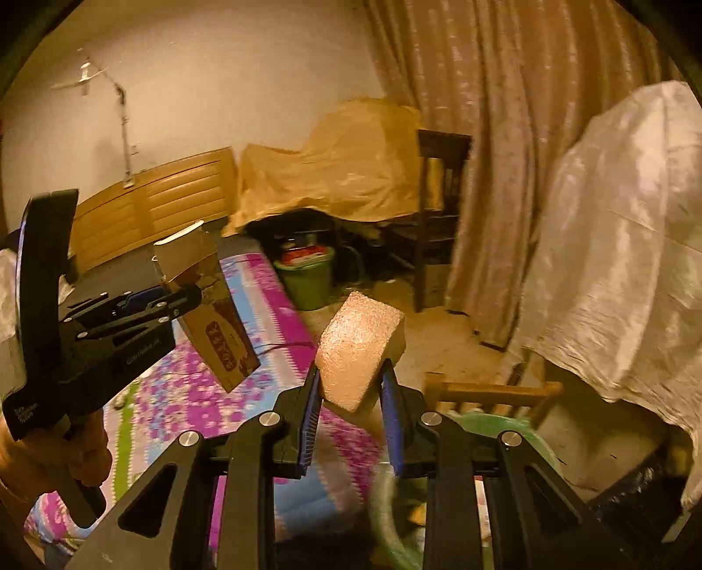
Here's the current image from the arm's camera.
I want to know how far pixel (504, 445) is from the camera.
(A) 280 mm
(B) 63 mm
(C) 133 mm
B
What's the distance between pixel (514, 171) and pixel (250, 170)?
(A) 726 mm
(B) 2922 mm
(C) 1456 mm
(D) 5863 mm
C
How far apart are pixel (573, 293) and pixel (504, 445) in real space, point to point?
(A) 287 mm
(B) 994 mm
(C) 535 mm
C
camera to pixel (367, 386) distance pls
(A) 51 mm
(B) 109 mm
B
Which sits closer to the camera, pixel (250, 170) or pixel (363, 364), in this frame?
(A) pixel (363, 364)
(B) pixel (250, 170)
A
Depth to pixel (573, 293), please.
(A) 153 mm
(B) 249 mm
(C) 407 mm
C
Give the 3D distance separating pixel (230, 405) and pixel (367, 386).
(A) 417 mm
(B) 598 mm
A
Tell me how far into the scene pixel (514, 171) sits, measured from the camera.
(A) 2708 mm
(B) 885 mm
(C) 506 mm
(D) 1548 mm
B
